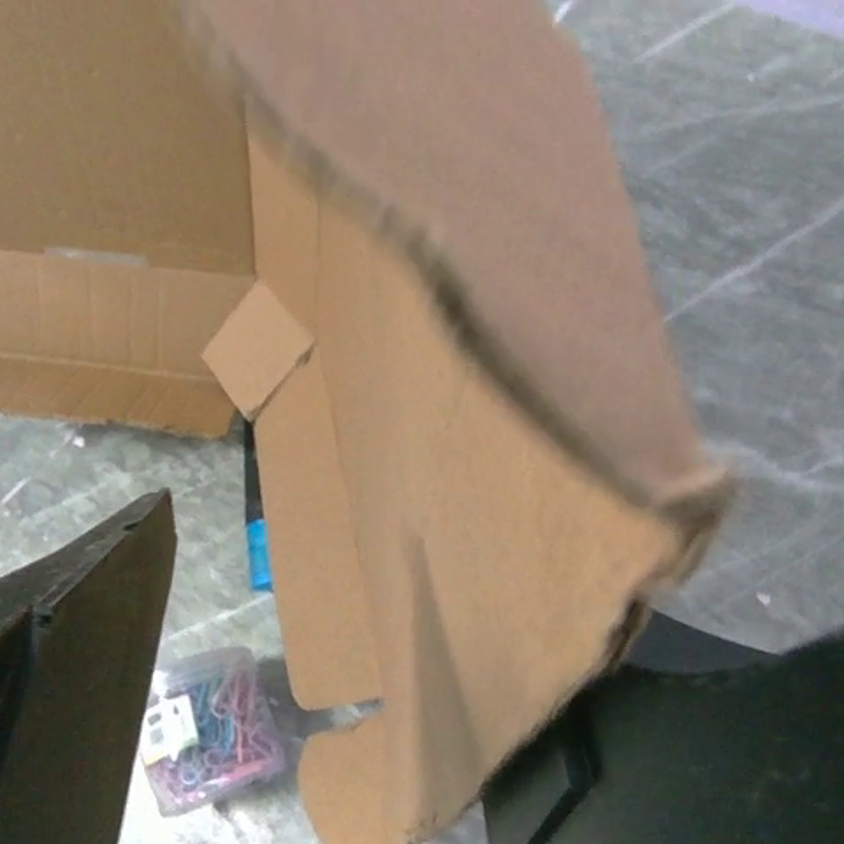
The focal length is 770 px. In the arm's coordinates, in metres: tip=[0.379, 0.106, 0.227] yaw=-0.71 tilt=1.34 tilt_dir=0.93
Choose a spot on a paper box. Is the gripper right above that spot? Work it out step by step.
Paper box: pixel (13, 130)
Spot straight below the gripper: (487, 671)
Gap right in the picture ≈ -0.176 m
Gap up in the picture ≈ 0.228 m
Picture right, in the arm's axes = (cos(yaw), sin(yaw)) = (cos(-0.71), sin(-0.71)) = (0.758, -0.652)
Picture up, in the arm's axes = (-sin(yaw), cos(yaw)) = (0.652, 0.758)
Move = gap right × picture right + gap up × picture up = -0.176 × (0.758, -0.652) + 0.228 × (0.652, 0.758) = (0.015, 0.288) m
Target = tip + move = (0.379, 0.106) + (0.015, 0.288) = (0.394, 0.394) m
Distance to move = √(0.015² + 0.288²) = 0.288 m
Lined up (within 0.02 m)? 0.288 ≥ 0.02, so no
